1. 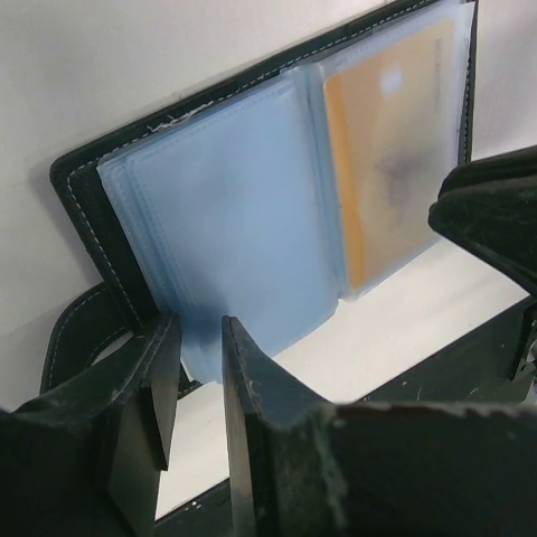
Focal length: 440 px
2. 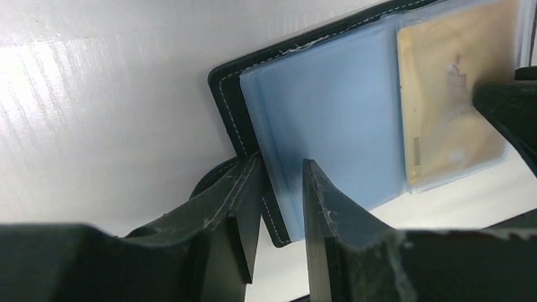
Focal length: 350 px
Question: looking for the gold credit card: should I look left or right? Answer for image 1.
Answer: right

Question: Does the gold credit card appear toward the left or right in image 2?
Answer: right

